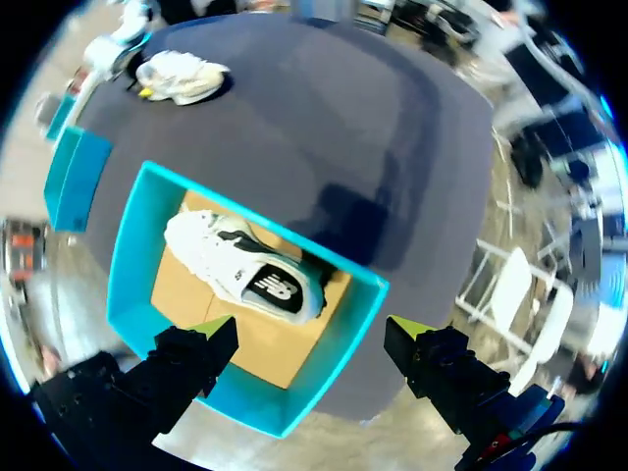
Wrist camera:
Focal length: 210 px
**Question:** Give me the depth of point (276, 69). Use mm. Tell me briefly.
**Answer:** Around 358 millimeters.

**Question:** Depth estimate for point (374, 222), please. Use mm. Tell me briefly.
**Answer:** I'd estimate 355 millimeters.

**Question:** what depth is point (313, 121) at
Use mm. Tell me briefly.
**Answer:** That's 357 millimeters.

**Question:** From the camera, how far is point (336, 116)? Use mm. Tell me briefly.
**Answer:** Approximately 357 millimeters.

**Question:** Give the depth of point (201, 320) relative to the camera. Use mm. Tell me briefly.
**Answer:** Maybe 346 millimeters.

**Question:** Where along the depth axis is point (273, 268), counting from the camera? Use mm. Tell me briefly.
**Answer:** It's roughly 312 millimeters from the lens.

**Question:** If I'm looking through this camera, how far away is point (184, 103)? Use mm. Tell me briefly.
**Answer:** Maybe 348 millimeters.

